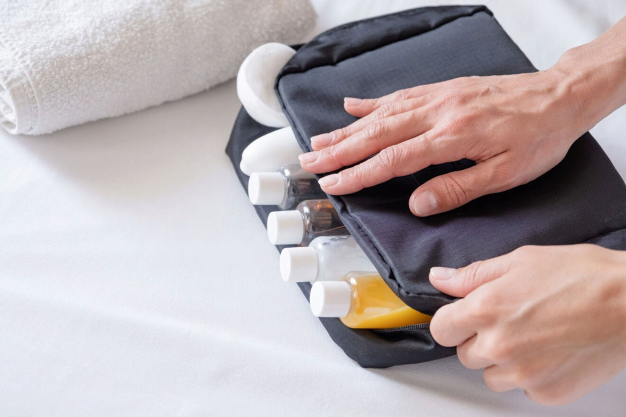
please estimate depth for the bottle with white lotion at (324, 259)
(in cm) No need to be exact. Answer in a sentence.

The distance from the camera to the bottle with white lotion at (324, 259) is 57 cm.

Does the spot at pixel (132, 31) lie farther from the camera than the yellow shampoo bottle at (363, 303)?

yep

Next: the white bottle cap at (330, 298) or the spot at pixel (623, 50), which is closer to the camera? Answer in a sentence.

Looking at the white bottle cap at (330, 298) and the spot at pixel (623, 50), what sits nearer the lens is the white bottle cap at (330, 298).

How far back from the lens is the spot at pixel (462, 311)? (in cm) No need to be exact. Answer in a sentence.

From the lens, the spot at pixel (462, 311) is about 51 cm away.

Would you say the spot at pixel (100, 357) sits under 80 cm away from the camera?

yep

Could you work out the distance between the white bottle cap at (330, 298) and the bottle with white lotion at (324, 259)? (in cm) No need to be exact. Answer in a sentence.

The Euclidean distance from the white bottle cap at (330, 298) to the bottle with white lotion at (324, 259) measures 4 cm.

